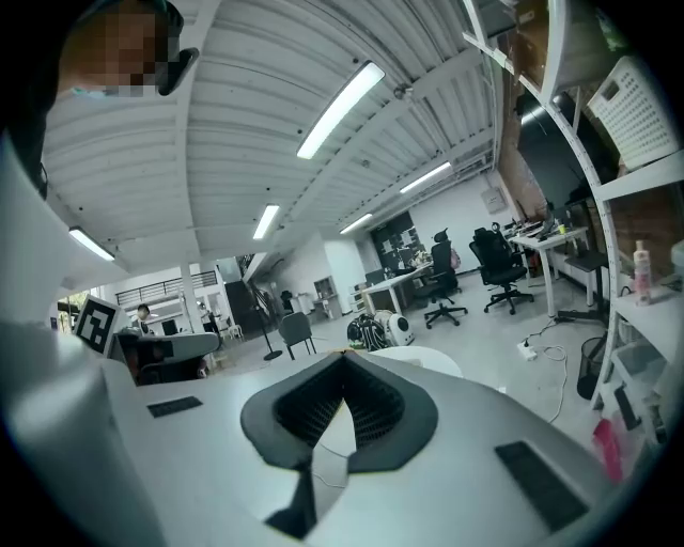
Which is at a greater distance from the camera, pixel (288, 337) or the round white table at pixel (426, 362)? Pixel (288, 337)
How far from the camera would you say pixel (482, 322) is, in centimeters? ~156.8cm
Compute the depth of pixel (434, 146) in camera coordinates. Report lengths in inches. ~97.6in
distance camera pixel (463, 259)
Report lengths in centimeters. ~416.8cm
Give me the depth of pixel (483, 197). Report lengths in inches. ~134.2in
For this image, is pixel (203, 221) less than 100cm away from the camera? Nope
